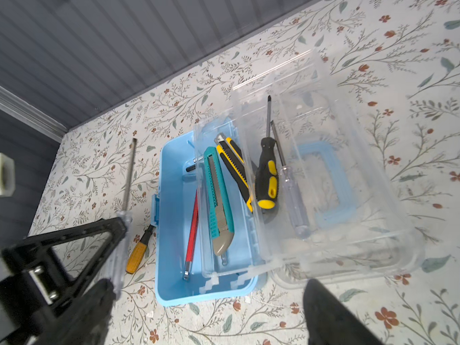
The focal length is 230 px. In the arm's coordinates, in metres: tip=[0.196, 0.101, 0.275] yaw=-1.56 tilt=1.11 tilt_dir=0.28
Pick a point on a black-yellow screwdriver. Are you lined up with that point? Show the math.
Black-yellow screwdriver: pixel (266, 184)
Spot straight below the gripper: (308, 309)
Error right in the picture ≈ 0.001 m
Error up in the picture ≈ 0.107 m
Picture right, in the arm's axes = (cos(yaw), sin(yaw)) = (cos(-1.56), sin(-1.56)) = (0.011, -1.000)
Picture up, in the arm's axes = (-sin(yaw), cos(yaw)) = (1.000, 0.011)
Move = error right × picture right + error up × picture up = 0.001 × (0.011, -1.000) + 0.107 × (1.000, 0.011) = (0.107, 0.000) m
New position = tip + move = (0.196, 0.101) + (0.107, 0.000) = (0.303, 0.101) m
Length of the move = √(0.107² + 0.000²) = 0.107 m
Lined up (within 0.02 m)? 0.107 ≥ 0.02, so no
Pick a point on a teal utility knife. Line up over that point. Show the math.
Teal utility knife: pixel (221, 220)
Spot straight below the gripper: (308, 309)
Error right in the picture ≈ -0.076 m
Error up in the picture ≈ 0.095 m
Picture right, in the arm's axes = (cos(yaw), sin(yaw)) = (cos(-1.56), sin(-1.56)) = (0.011, -1.000)
Picture up, in the arm's axes = (-sin(yaw), cos(yaw)) = (1.000, 0.011)
Move = error right × picture right + error up × picture up = -0.076 × (0.011, -1.000) + 0.095 × (1.000, 0.011) = (0.094, 0.077) m
New position = tip + move = (0.196, 0.101) + (0.094, 0.077) = (0.290, 0.178) m
Length of the move = √(0.094² + 0.077²) = 0.122 m
Lined up before moving (within 0.02 m)? 0.122 ≥ 0.02, so no
